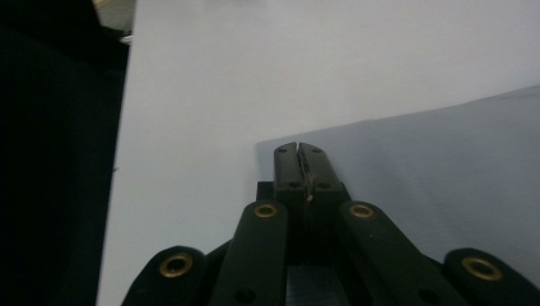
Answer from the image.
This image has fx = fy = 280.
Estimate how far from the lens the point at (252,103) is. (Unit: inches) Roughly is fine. 7 inches
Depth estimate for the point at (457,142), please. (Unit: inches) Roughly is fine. 5 inches
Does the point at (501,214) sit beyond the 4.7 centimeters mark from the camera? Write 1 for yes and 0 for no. 1
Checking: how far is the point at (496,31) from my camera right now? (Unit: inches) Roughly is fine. 7 inches
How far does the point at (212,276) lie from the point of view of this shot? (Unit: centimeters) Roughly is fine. 6 centimeters
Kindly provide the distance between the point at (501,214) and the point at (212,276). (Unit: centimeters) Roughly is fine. 11 centimeters
